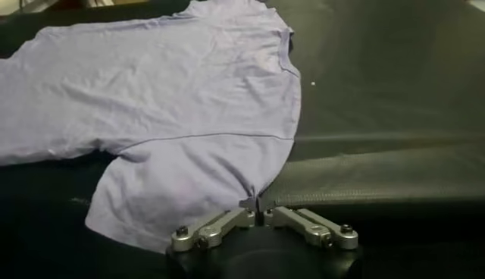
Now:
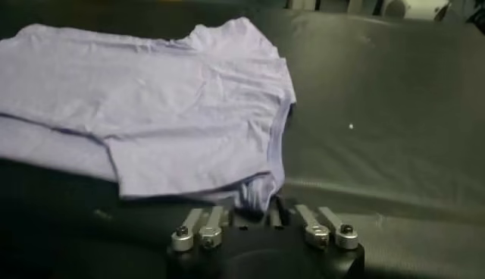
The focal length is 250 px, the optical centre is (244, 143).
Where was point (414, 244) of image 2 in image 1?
[379, 173]
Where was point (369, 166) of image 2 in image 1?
[333, 115]
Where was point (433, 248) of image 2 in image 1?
[397, 173]
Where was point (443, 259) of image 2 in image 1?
[406, 180]
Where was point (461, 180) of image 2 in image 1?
[419, 111]
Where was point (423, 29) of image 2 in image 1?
out of view
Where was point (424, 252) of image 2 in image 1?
[389, 177]
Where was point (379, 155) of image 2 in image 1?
[342, 104]
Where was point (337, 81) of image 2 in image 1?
[298, 48]
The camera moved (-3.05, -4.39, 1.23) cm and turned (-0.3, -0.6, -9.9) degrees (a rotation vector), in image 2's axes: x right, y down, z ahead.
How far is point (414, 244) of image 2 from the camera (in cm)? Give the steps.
Match in image 1: (379, 173)
Lens distortion: small
Without the rotation = (379, 173) rotated by (0.3, 0.6, 9.9) degrees = (375, 195)
Shift in y = 195 - 244 = -49 px
Pixels from centre = 195 - 143 = 52 px
Depth = (focal length · move down - pixels from centre · move ahead) / shift = (250 · (-4.39) - 52 · 1.23) / (-49) = (-1097.5 - 63.96) / (-49) = -1161.46 / (-49) = 23.7 cm
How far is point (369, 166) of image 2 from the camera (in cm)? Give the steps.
Match in image 1: (333, 115)
Lens distortion: small
Without the rotation = (333, 115) rotated by (0.3, 0.6, 9.9) degrees = (340, 130)
Shift in y = 130 - 166 = -36 px
Pixels from centre = 130 - 143 = -13 px
Depth = (focal length · move down - pixels from centre · move ahead) / shift = (250 · (-4.39) - (-13) · 1.23) / (-36) = (-1097.5 - (-15.99)) / (-36) = -1081.51 / (-36) = 30.0 cm
